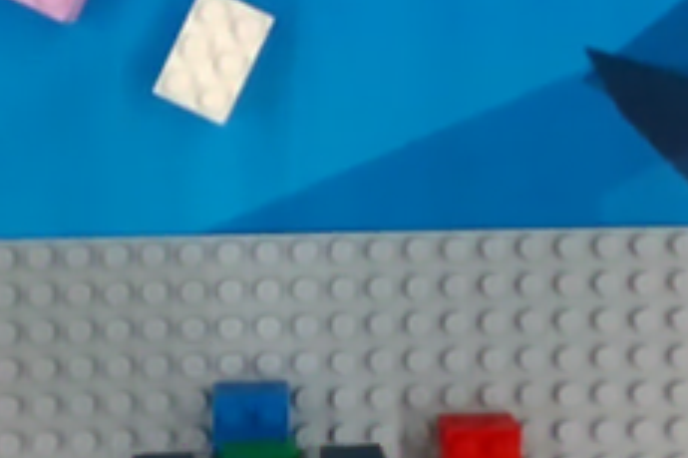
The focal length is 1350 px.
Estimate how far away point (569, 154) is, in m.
0.287
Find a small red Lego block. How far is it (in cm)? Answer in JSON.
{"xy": [471, 435], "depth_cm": 28.4}
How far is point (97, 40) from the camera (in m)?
0.283
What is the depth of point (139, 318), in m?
0.289
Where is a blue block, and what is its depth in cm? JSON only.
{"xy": [249, 399], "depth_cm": 28.2}
